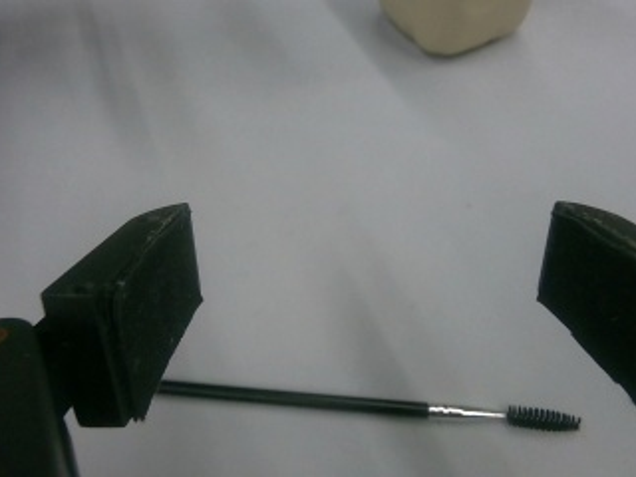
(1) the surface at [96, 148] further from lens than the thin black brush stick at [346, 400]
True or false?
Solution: True
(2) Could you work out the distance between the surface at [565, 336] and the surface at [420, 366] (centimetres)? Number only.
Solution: 6.4
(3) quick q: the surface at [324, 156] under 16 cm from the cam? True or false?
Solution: False
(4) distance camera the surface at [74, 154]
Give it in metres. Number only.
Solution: 0.248
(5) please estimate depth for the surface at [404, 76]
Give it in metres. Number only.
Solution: 0.270
